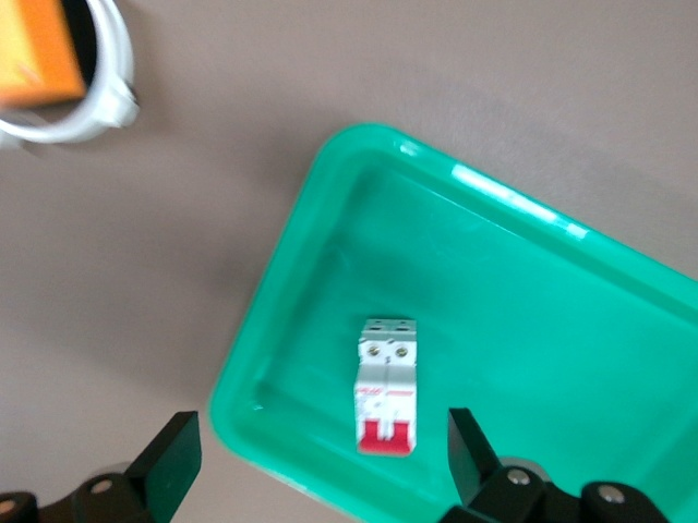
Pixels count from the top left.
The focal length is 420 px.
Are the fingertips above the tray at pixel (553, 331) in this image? no
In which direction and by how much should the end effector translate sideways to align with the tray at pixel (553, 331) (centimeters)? right by 15.1 cm
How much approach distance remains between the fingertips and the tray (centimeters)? approximately 12.4 cm
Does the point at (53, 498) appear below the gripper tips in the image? yes
